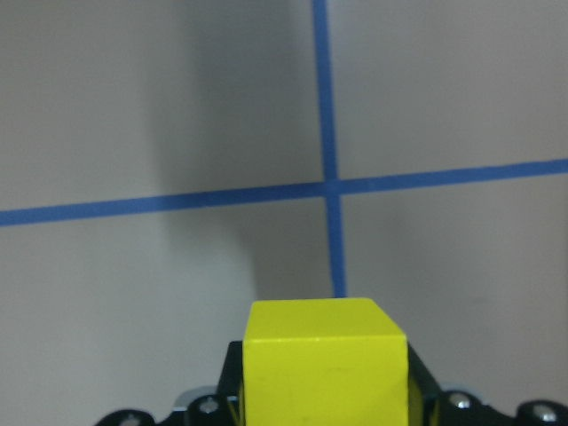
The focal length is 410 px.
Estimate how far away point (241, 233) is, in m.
0.26
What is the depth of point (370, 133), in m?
0.27
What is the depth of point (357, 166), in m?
0.27
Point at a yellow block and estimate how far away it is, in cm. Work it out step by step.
Location: (326, 359)
Edges: (243, 362), (407, 362)
Apparent span = 407 - 243 = 164 px
True span ≈ 5.2 cm
Distance = focal length * true span / apparent span = 410 * 5.2 / 164 = 13.0 cm
